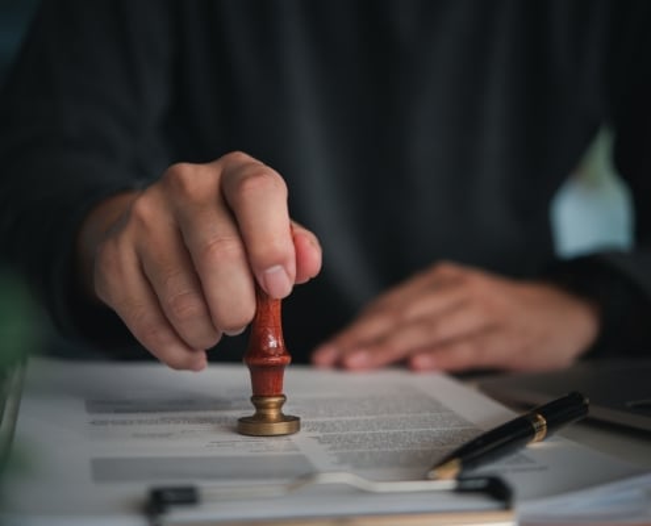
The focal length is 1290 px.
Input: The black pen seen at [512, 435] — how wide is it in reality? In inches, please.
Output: 0.4 inches
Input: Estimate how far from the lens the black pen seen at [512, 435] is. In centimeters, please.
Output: 51.0 centimeters
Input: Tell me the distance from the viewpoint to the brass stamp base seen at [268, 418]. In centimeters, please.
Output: 55.4 centimeters
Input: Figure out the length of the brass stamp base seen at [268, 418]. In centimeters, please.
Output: 2.5 centimeters
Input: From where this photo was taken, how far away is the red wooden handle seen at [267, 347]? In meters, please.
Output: 0.559 meters
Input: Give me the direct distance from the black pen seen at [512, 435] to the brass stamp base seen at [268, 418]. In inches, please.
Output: 4.2 inches
